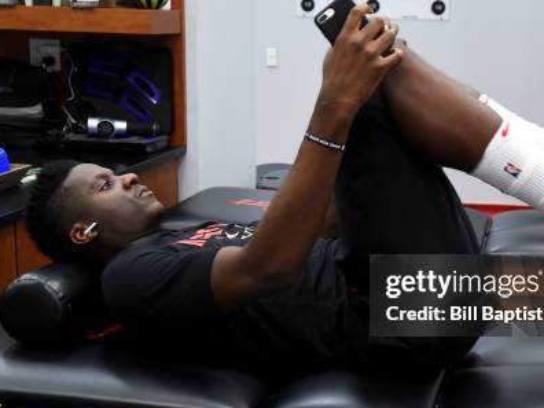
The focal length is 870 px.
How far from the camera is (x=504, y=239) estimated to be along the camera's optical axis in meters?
2.37

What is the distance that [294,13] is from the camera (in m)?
5.25

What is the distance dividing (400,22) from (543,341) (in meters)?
3.71

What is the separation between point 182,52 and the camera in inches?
113

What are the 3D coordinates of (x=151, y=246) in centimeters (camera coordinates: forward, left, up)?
(157, 22, -8)

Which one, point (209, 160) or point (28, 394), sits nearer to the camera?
point (28, 394)

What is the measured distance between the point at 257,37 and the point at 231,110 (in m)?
2.33

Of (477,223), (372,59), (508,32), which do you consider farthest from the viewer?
(508,32)

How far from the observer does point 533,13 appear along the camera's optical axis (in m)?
4.95

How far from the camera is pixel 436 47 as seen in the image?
5100 mm

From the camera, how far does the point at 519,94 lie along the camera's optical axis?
505 centimetres

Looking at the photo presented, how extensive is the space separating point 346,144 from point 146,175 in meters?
1.35

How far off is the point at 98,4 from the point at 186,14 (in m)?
0.33

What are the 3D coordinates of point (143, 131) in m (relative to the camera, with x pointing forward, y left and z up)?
(2.86, 0.42, 0.24)

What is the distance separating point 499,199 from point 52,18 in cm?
324

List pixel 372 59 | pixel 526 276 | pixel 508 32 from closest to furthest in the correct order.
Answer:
1. pixel 372 59
2. pixel 526 276
3. pixel 508 32

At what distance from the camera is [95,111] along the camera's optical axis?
293 cm

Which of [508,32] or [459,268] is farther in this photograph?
[508,32]

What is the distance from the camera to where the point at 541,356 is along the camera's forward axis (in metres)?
1.62

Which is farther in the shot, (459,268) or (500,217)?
(500,217)

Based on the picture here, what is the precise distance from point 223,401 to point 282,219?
1.04 feet

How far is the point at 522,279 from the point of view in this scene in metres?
1.60

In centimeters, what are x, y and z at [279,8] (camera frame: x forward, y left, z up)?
(528, -5, 118)
